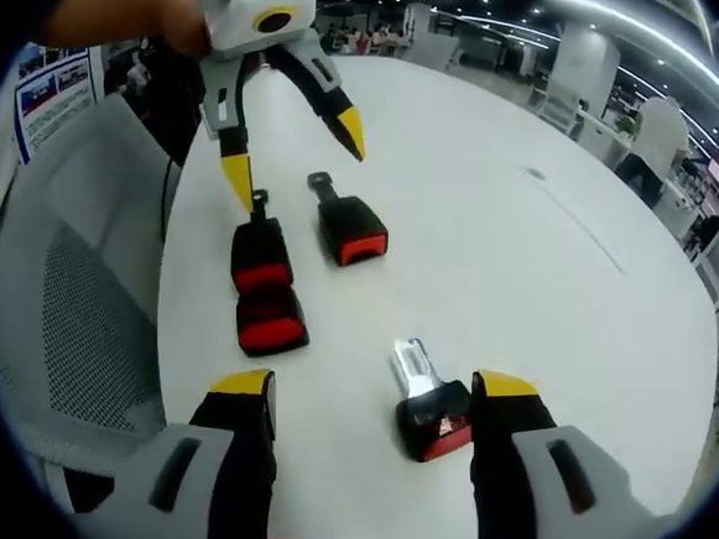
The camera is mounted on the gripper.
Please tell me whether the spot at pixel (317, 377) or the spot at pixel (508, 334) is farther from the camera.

the spot at pixel (508, 334)

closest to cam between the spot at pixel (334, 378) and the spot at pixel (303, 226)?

the spot at pixel (334, 378)

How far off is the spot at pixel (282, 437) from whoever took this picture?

15.5 centimetres

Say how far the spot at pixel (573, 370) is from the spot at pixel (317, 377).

25.9 centimetres

